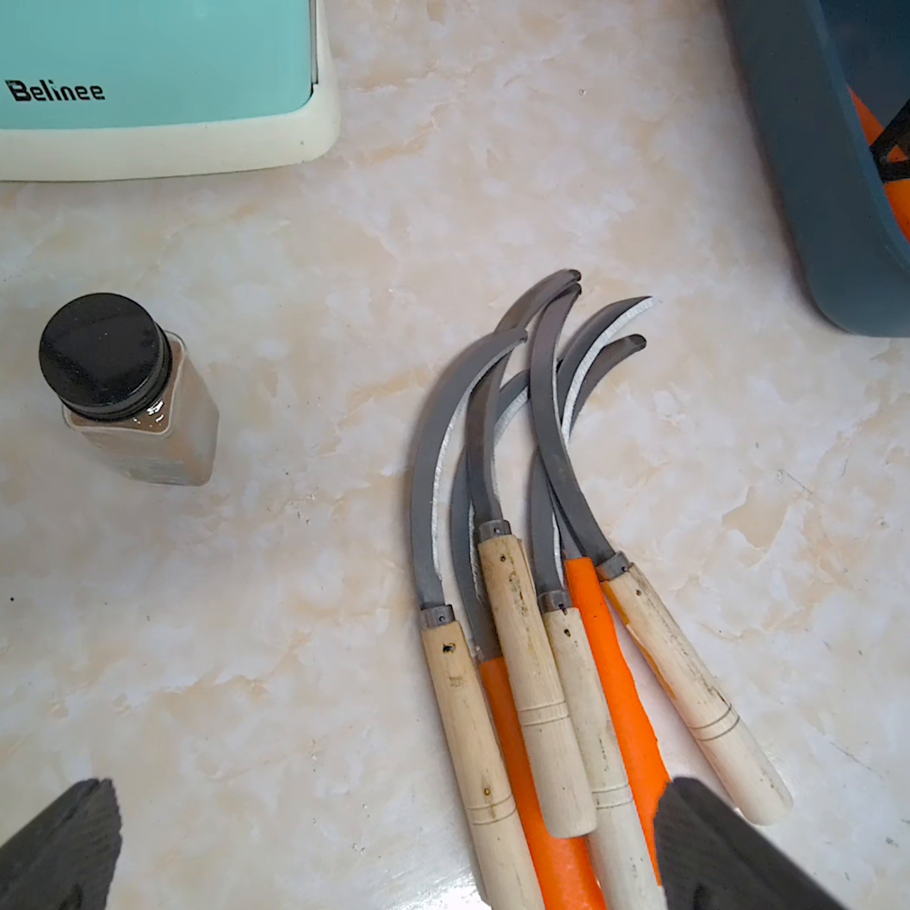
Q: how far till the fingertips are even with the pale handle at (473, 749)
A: 12.2 cm
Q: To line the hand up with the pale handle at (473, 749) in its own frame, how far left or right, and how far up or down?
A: 4.3 cm right and 13.0 cm down
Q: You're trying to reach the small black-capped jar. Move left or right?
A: Left
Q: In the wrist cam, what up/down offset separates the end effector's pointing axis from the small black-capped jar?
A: 3.1 cm up
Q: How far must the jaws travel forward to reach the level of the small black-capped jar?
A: 13.7 cm
